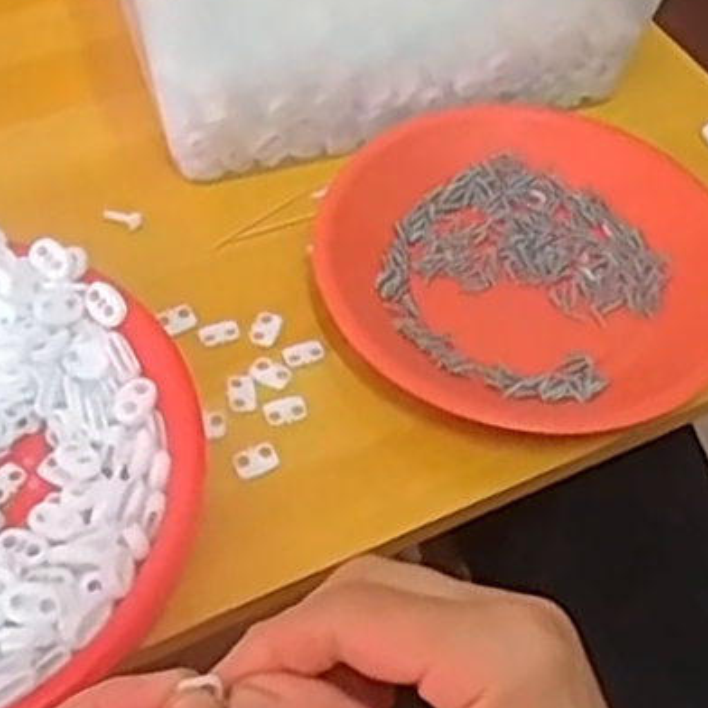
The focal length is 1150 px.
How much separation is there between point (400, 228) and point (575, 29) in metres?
0.140

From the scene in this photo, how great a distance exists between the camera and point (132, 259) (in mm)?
556

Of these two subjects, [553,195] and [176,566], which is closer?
[176,566]

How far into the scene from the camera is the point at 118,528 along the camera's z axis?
44.5cm

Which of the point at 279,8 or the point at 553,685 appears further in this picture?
the point at 279,8

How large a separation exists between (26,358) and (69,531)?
0.077 m

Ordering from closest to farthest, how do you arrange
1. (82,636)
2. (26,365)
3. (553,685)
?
(553,685) < (82,636) < (26,365)

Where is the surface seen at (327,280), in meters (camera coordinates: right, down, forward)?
(-0.012, -0.033, 0.509)

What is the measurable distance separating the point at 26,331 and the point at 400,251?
0.179 meters

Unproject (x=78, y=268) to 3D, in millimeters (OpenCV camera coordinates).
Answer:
(-119, -37, 497)

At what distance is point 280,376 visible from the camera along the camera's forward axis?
1.674 feet

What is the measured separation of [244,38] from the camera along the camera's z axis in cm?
56.3

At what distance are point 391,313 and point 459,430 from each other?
0.219 feet

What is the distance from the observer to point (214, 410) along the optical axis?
496mm

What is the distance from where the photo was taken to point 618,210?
57.6 centimetres

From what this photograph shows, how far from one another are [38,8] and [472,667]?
1.616ft

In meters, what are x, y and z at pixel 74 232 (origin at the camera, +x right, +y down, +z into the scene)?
(-0.133, -0.058, 0.547)

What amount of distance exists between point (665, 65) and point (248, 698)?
1.546ft

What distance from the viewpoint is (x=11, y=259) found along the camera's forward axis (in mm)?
494

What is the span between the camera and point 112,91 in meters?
0.613

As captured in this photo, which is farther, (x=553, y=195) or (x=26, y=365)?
(x=553, y=195)

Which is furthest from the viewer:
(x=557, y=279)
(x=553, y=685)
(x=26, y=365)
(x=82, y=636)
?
(x=557, y=279)

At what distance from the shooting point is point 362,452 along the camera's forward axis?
490mm
